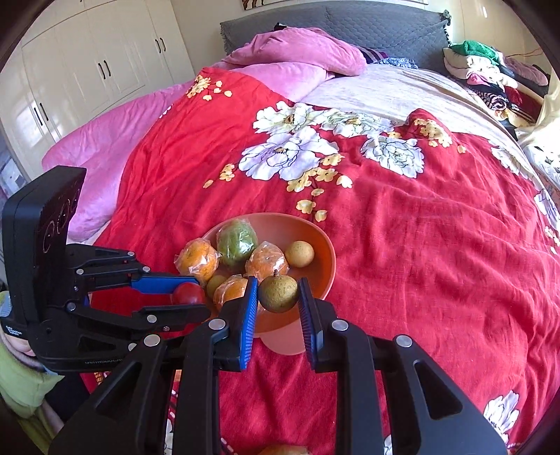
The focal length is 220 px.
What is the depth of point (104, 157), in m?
0.334
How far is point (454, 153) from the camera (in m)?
0.248
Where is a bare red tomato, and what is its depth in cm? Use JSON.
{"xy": [187, 293], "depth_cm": 15.5}
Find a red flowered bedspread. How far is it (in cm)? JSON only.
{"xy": [436, 223], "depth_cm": 18.4}
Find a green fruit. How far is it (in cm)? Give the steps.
Location: (277, 289)
Endpoints: (269, 311), (286, 275)
Apparent size = sqrt((286 - 269)^2 + (311 - 275)^2) = 40 px
Actual size ≈ 2.1 cm
Distance = focal length * actual size / apparent size = 220 * 2.1 / 40 = 11.6 cm
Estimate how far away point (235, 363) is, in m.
0.065
